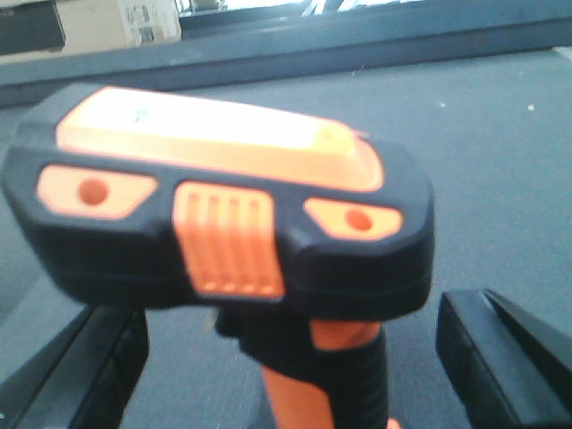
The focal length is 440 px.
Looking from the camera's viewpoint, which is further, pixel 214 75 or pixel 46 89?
pixel 46 89

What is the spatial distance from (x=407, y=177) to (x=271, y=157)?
0.116ft

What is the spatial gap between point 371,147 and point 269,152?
1.07 inches

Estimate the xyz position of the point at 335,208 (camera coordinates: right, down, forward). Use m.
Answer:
(0.012, 0.002, 0.109)

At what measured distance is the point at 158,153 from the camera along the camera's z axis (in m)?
0.11

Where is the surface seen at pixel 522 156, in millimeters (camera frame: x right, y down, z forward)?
(225, -43, 423)

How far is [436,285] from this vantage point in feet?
0.99

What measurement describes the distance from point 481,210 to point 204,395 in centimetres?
25.5

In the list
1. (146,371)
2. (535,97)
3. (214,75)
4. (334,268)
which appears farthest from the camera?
(214,75)

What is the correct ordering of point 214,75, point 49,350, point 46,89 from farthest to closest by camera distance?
point 46,89, point 214,75, point 49,350

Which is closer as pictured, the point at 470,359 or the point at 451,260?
the point at 470,359

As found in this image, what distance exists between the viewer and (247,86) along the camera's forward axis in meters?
0.74

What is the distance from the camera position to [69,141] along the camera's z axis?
0.335 feet

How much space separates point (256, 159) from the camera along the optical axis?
0.11m

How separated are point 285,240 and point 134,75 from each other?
76.1cm

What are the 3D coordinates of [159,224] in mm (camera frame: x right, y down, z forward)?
(-27, 5, 96)

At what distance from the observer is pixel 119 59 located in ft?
2.51

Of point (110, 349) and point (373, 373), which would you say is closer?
point (110, 349)

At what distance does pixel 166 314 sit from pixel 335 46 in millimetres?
534

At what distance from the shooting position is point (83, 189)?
0.319 feet

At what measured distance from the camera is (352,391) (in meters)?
0.16

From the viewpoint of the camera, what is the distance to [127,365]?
0.306 ft

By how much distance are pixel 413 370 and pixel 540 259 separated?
0.427 feet
